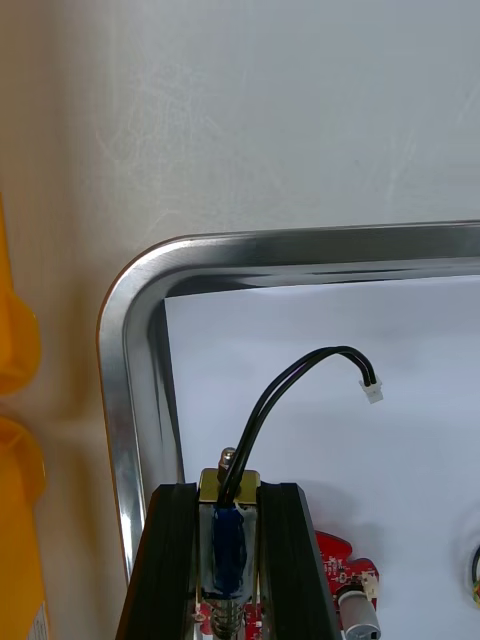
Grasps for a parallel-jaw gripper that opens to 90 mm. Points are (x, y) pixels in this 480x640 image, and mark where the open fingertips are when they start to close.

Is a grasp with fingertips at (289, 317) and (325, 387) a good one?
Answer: Yes

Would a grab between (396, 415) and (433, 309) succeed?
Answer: No

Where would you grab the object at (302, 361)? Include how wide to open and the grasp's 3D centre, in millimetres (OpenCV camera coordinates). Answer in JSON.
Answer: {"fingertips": [[318, 288], [332, 408]], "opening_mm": 45, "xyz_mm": [34, 14, 142]}

